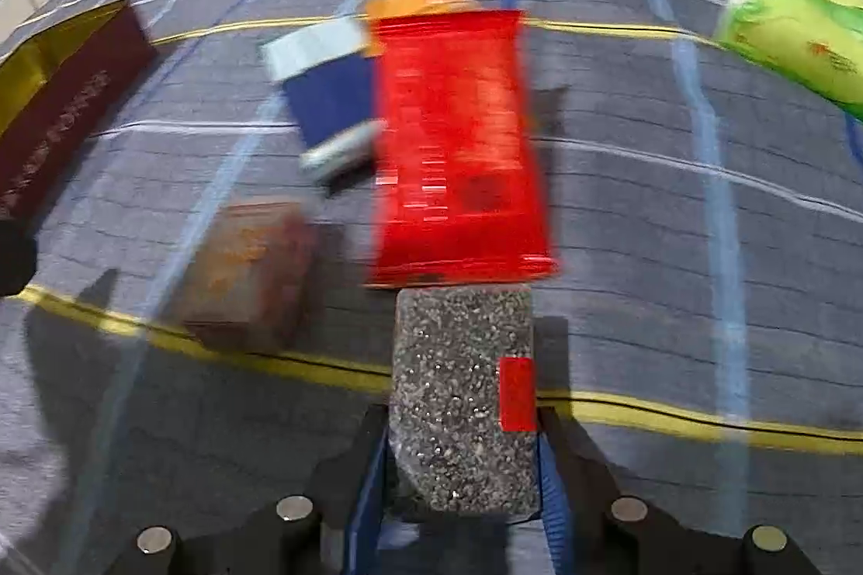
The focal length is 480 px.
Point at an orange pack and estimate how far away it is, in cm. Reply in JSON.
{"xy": [422, 1], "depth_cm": 19.8}
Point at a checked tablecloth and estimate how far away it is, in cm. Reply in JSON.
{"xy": [739, 298], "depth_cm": 14.8}
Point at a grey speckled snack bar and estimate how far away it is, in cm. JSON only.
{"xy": [464, 399], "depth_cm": 10.5}
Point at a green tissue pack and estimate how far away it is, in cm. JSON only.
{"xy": [826, 41], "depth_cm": 18.1}
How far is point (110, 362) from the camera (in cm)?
14.5
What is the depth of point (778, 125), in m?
0.193
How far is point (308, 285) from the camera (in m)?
0.158
